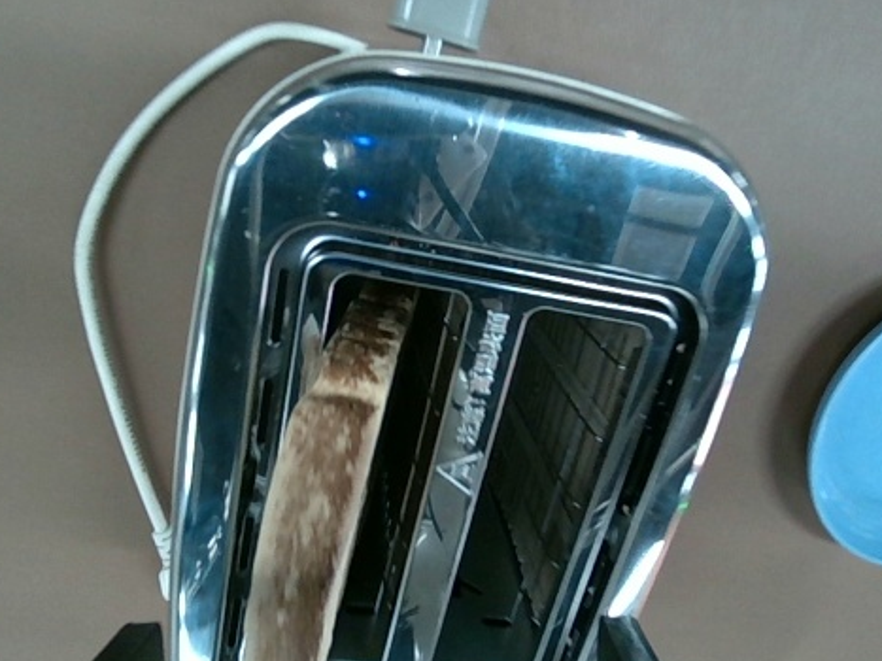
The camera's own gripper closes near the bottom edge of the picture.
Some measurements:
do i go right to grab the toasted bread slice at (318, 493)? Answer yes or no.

No.

